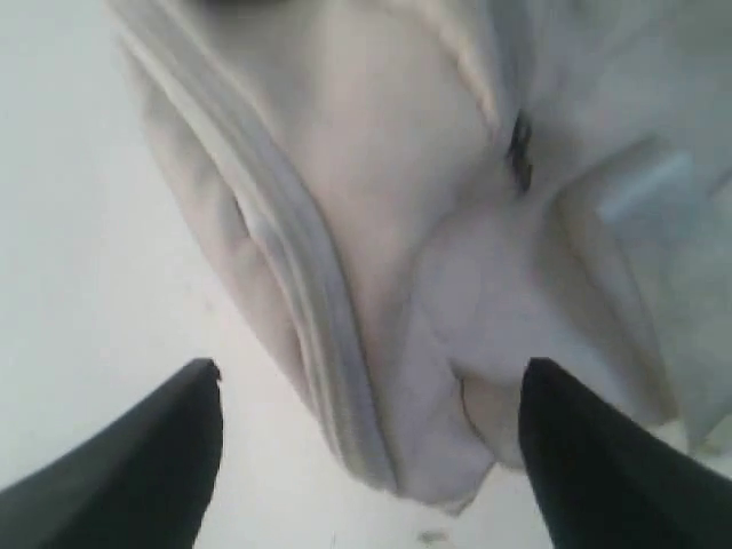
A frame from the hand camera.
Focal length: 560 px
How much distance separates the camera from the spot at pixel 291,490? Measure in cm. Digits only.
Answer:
31.2
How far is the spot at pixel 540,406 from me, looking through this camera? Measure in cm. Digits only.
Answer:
10.7
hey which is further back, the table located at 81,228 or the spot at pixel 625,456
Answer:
table located at 81,228
